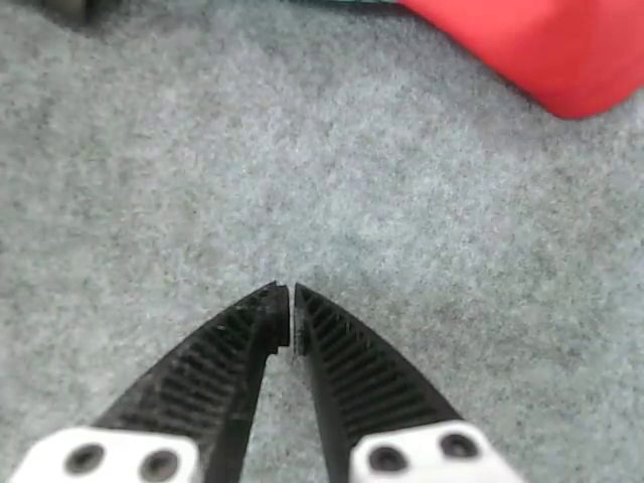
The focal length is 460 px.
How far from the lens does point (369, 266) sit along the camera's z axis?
0.458 ft

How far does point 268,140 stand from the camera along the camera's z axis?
0.14 metres

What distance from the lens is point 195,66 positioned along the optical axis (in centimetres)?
13.9

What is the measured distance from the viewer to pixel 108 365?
132mm

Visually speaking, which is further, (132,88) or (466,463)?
(132,88)

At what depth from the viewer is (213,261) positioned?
0.14 metres

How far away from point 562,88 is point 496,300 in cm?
6.6

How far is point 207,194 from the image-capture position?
0.14 m

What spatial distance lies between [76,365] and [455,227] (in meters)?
0.12

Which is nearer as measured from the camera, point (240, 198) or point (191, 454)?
point (191, 454)

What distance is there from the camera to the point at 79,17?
136 mm

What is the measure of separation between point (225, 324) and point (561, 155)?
0.12 metres

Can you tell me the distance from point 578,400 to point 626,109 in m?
0.10

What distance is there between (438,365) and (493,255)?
38 millimetres

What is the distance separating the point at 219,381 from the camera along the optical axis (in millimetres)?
92

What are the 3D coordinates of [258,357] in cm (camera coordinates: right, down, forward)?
(-1.4, 2.8, 10.7)

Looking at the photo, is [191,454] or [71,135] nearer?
[191,454]

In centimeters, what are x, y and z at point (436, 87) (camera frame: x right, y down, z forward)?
(3.8, -4.7, 14.4)

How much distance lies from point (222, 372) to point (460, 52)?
4.71 inches

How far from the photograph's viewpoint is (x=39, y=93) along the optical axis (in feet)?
0.44

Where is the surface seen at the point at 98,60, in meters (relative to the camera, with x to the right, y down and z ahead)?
(-0.065, -0.052, 0.137)
